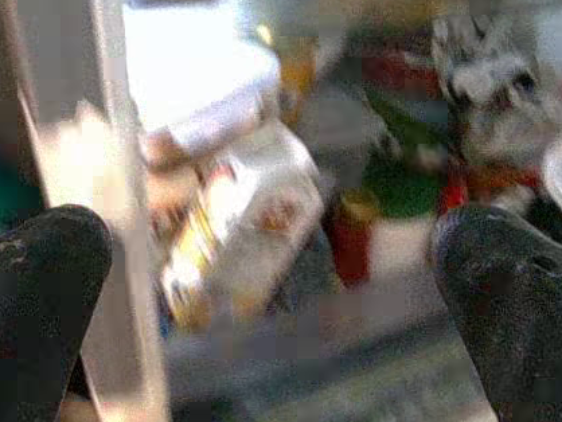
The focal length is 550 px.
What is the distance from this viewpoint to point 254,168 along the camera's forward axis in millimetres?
410

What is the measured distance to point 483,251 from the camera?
9.0 cm

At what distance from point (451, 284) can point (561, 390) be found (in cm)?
3.1

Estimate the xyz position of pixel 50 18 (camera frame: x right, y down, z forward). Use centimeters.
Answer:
(-6.5, -5.4, 14.8)

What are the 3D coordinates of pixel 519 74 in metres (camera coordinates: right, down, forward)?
(0.224, -0.128, 0.530)

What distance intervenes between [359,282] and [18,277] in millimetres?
474

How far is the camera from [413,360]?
59.3 cm

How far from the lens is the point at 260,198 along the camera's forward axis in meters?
0.405

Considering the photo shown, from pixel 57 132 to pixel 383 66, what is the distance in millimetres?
483

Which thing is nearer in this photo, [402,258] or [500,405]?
[500,405]

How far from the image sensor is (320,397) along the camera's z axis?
54.5cm

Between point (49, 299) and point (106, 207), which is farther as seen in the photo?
point (106, 207)

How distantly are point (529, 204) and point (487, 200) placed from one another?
0.049 metres

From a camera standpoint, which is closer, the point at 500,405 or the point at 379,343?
the point at 500,405

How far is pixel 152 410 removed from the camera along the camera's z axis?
0.849ft

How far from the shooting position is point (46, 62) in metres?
0.154

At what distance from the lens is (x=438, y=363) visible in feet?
1.964

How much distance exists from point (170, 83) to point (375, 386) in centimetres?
37.3

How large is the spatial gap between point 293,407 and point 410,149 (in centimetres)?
27.2

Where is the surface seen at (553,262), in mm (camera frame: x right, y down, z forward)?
(37, 7, 78)

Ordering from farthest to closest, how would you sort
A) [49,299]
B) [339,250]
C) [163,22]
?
[339,250], [163,22], [49,299]

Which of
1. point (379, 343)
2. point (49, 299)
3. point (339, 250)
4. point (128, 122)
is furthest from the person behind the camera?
point (379, 343)

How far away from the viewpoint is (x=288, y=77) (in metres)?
0.465
